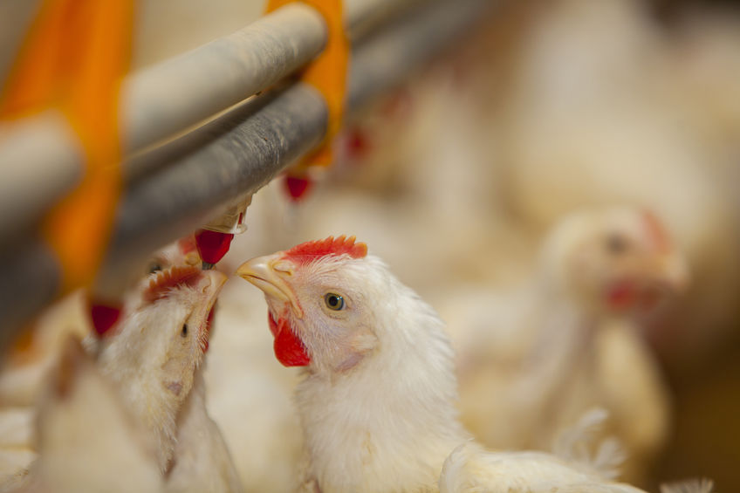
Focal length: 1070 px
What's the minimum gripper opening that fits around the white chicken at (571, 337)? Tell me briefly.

The white chicken at (571, 337): about 17.0 centimetres.

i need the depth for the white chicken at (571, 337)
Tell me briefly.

Looks like 63.6 centimetres.

